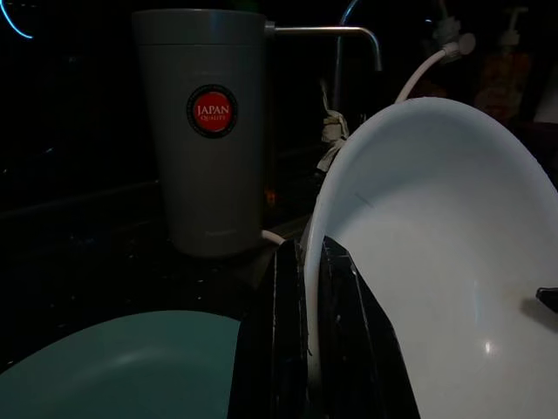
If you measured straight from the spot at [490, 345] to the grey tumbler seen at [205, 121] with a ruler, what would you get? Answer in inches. 11in
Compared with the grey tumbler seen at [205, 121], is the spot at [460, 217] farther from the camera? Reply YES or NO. NO
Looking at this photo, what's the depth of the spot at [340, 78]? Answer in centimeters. 53cm from the camera.
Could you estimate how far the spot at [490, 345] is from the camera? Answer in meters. About 0.14m from the camera.
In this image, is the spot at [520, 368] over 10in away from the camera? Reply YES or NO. NO
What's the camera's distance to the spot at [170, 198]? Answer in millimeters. Depth: 392mm.
